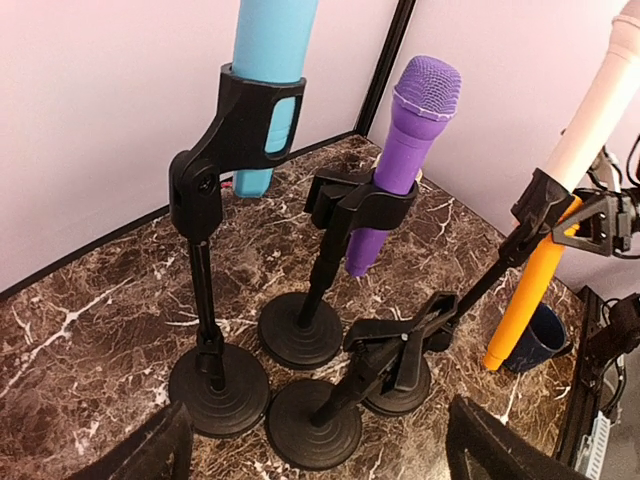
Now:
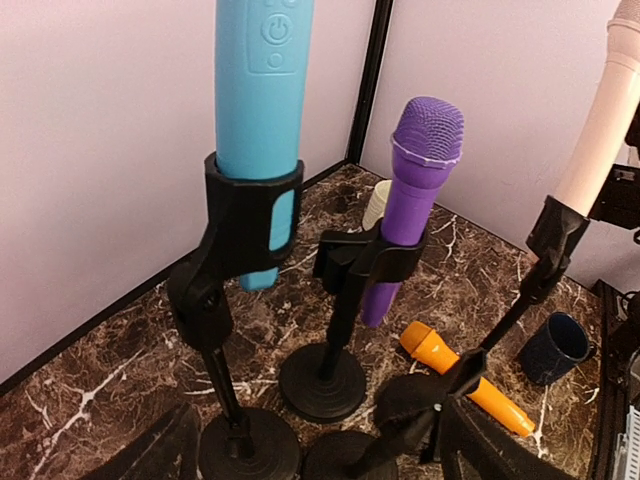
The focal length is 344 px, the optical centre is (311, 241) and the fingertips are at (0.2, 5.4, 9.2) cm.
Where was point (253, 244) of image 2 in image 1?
[252, 141]
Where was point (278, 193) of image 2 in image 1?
[280, 97]
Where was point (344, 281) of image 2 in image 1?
[331, 214]
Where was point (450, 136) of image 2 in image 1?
[446, 91]
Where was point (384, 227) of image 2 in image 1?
[377, 175]
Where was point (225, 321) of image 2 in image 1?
[215, 211]
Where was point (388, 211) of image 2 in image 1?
[382, 160]
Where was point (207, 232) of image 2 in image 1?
[213, 122]
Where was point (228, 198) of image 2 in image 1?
[237, 93]
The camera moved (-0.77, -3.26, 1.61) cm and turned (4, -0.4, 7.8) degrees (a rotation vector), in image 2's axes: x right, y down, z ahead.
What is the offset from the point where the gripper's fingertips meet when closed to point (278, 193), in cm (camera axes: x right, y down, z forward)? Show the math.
Match in image 1: (280, 97)
Lens distortion: too large to triangulate
Depth by eye ≈ 12.7 cm
Right of the camera = (x − centre x) × depth ÷ focal length = (278 − 311) × 12.7 ÷ 344 = -1.2 cm
Down from the camera = (y − centre y) × depth ÷ focal length = (193 − 241) × 12.7 ÷ 344 = -1.8 cm
Offset = (right, down, depth) − fingertips = (-1.2, -1.8, 12.7) − (0.2, 5.4, 9.2) = (-1.4, -7.2, 3.5) cm
Is that point where the fingertips would close? no
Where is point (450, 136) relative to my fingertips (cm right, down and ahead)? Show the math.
Match in image 1: (446, 91)
Lens distortion: too large to triangulate
Depth by eye ≈ 19.3 cm
Right of the camera ≈ 8.6 cm
Down from the camera ≈ -6.5 cm
Offset = (right, down, depth) − fingertips = (8.6, -6.5, 19.3) − (0.2, 5.4, 9.2) = (8.4, -11.9, 10.1) cm
Is that point where the fingertips would close? no
